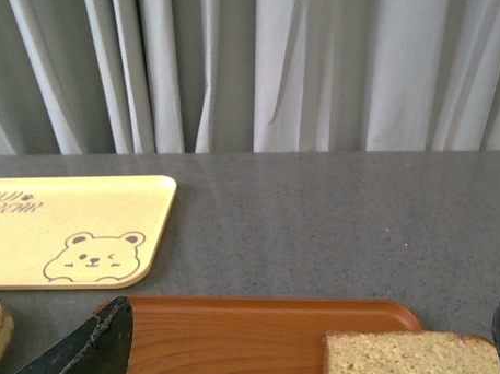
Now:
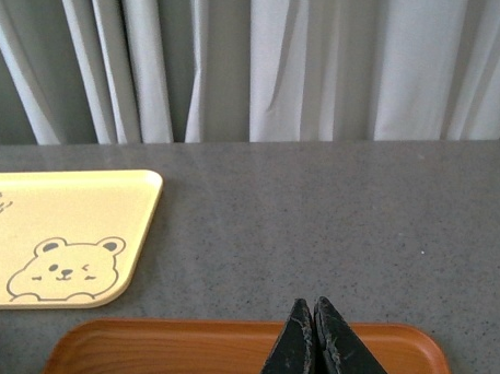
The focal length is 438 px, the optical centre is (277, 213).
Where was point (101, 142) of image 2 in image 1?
[119, 152]
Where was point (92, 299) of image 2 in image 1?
[118, 281]
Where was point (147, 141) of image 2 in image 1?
[160, 151]
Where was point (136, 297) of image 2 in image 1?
[155, 281]
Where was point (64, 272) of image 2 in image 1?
[92, 260]
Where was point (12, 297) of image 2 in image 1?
[48, 280]
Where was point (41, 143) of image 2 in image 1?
[64, 153]
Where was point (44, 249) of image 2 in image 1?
[73, 242]
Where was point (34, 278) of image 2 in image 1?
[66, 265]
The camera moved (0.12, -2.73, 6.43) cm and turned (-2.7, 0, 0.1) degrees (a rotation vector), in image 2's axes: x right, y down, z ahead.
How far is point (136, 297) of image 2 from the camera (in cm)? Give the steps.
Same point in image 1: (155, 281)
Lens distortion: small
With the camera's turn undone = (155, 281) rotated by (2.7, 0, -0.1) degrees = (156, 260)
Shift in y = 260 − 297 = -37 px
Pixels from centre = 260 − 213 = 47 px
Depth = (focal length × move down − pixels from centre × move ahead) / shift = (438 × (-2.73) − 47 × 6.43) / (-37) = (-1195.74 − 302.21) / (-37) = -1497.95 / (-37) = 40.5 cm
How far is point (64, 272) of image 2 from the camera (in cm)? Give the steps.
Same point in image 1: (92, 260)
Lens distortion: small
With the camera's turn undone = (92, 260) rotated by (2.7, 0, -0.1) degrees = (93, 240)
Shift in y = 240 − 272 = -32 px
Pixels from centre = 240 − 213 = 27 px
Depth = (focal length × move down − pixels from centre × move ahead) / shift = (438 × (-2.73) − 27 × 6.43) / (-32) = (-1195.74 − 173.61) / (-32) = -1369.35 / (-32) = 42.8 cm
